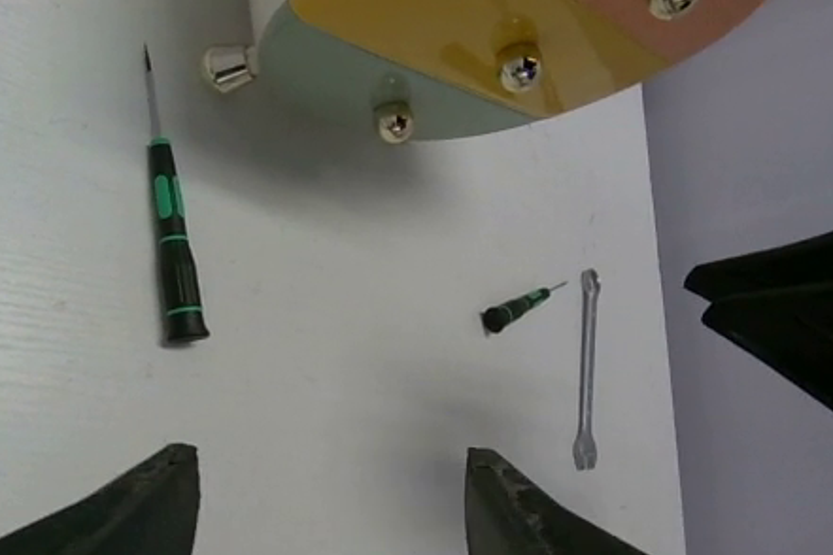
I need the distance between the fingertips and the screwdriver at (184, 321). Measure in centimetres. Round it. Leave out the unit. 21
